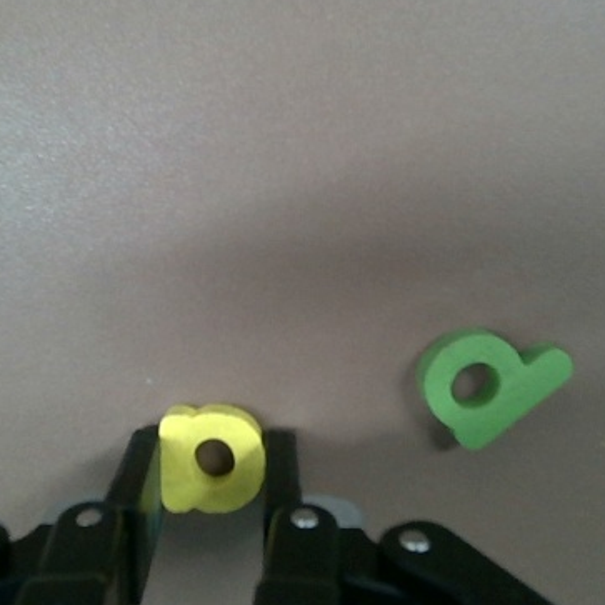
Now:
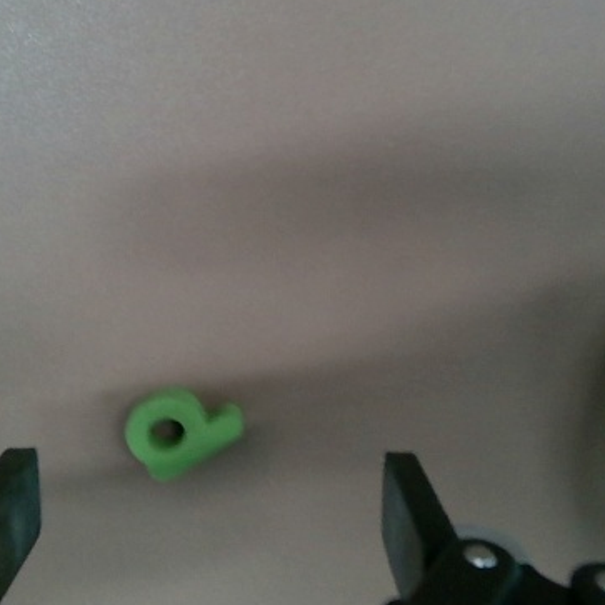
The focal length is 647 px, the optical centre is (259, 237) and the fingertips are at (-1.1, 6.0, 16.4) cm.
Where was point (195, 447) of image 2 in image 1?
[515, 398]
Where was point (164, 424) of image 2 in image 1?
[468, 372]
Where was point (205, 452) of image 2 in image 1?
[529, 403]
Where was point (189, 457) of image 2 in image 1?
[509, 411]
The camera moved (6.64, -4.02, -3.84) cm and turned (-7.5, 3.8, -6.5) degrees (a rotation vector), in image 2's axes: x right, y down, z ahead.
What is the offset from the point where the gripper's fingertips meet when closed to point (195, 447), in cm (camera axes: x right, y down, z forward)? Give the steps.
Same point in image 1: (515, 398)
Lens distortion: small
Corrected for the turn = (515, 398) rotated by (7.5, -3.8, 6.5) degrees = (447, 332)
Parallax in x = 447 - 195 = 252 px
Pixels from centre = 447 - 259 = 188 px
Depth = (focal length · move right - pixels from centre · move ahead) / parallax = (647 · 6.64 - 188 · (-3.84)) / 252 = (4296.08 - (-721.92)) / 252 = 5018 / 252 = 19.9 cm
Right of the camera = (x - centre x) · depth / focal length = (195 - 259) · 19.9 / 647 = -2.0 cm
Down from the camera = (y - centre y) · depth / focal length = (447 - 237) · 19.9 / 647 = 6.5 cm
From the fingertips = (right, down, depth) - fingertips = (-2.0, 6.5, 19.9) - (-1.1, 6.0, 16.4) = (-0.9, 0.5, 3.5) cm
Would closing now pinch that exact spot? no
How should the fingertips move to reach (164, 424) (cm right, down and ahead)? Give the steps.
Same point in image 1: (468, 372)
Lens distortion: small
Corrected for the turn = (468, 372) rotated by (7.5, -3.8, 6.5) degrees = (407, 303)
Parallax in x = 407 - 164 = 243 px
Pixels from centre = 407 - 259 = 148 px
Depth = (focal length · move right - pixels from centre · move ahead) / parallax = (647 · 6.64 - 148 · (-3.84)) / 243 = (4296.08 - (-568.32)) / 243 = 4864.4 / 243 = 20.0 cm
Right of the camera = (x - centre x) · depth / focal length = (164 - 259) · 20.0 / 647 = -2.9 cm
Down from the camera = (y - centre y) · depth / focal length = (424 - 237) · 20.0 / 647 = 5.8 cm
From the fingertips = (right, down, depth) - fingertips = (-2.9, 5.8, 20.0) - (-1.1, 6.0, 16.4) = (-1.8, -0.2, 3.6) cm
Would closing now pinch that exact spot? no
